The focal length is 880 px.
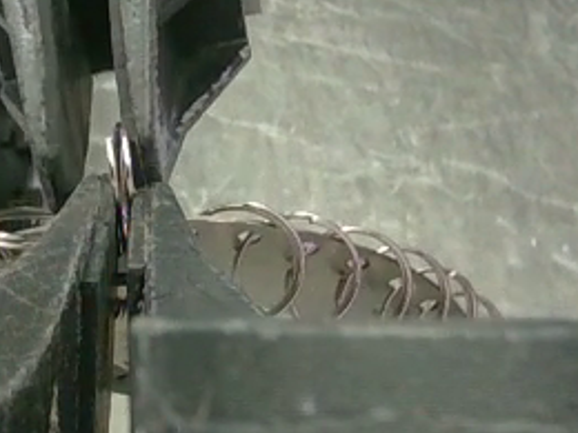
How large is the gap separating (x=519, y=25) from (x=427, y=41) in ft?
0.251

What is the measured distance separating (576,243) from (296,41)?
282mm

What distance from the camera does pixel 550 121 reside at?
69.1 centimetres

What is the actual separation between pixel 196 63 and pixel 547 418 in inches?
6.87

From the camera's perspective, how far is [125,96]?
154 mm

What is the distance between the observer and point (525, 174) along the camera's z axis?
26.18 inches

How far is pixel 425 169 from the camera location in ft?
2.208

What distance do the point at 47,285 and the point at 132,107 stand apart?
60mm

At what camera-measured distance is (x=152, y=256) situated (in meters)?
0.112

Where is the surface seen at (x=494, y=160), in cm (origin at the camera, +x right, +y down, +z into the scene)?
(14.9, -4.3, 67.3)

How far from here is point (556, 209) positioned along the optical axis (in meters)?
0.646

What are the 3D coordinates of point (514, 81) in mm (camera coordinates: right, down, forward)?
(177, -110, 717)

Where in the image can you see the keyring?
[305,249]

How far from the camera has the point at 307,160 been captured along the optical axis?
684 millimetres

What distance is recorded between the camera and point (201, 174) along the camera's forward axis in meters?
0.684
